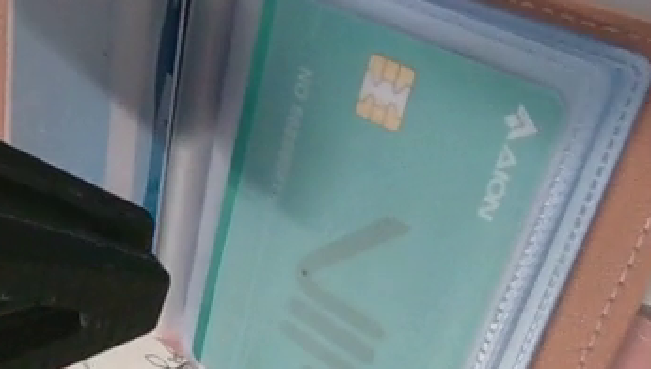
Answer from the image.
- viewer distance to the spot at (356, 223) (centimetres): 14.4
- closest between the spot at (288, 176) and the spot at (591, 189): spot at (591, 189)
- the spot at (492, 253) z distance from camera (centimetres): 13.2
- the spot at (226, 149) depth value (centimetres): 15.6
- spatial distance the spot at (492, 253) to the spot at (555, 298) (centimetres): 1.1
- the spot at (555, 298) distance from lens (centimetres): 13.2
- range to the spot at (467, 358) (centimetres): 14.0
